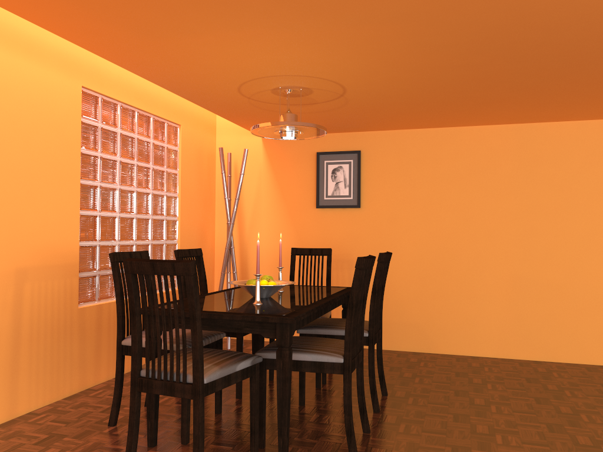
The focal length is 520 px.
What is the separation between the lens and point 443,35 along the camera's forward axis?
215cm

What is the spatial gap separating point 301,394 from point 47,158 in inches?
70.5

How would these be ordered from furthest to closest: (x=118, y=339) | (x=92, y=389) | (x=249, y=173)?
(x=249, y=173)
(x=92, y=389)
(x=118, y=339)

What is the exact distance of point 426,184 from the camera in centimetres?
400

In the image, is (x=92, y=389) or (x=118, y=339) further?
(x=92, y=389)

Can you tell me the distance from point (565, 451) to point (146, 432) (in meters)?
1.79

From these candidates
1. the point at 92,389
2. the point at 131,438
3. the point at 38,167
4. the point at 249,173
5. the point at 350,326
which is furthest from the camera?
the point at 249,173

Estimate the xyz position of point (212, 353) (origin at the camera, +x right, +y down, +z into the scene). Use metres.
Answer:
(-0.35, 0.50, 2.06)

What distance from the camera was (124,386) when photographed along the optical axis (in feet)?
9.91

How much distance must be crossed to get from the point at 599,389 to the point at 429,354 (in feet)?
3.84

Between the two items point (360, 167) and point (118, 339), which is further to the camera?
point (360, 167)

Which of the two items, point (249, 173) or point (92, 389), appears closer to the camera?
point (92, 389)

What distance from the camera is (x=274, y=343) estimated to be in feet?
7.47

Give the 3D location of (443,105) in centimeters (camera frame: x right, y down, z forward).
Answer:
(90, -76, 330)

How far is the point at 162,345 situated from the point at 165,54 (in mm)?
1322

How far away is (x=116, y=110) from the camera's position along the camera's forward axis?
10.7 ft

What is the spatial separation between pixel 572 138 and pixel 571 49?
1590mm

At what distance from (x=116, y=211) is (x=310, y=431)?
1.80 meters

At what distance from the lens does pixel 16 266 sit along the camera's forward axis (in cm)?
250

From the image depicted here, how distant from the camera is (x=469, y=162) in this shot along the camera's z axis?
3908 mm

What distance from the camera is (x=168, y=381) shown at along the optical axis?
1.82 m

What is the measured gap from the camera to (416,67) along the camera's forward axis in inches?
101

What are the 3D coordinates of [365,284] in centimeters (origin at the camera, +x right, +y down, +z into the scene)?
(28, 26, 230)
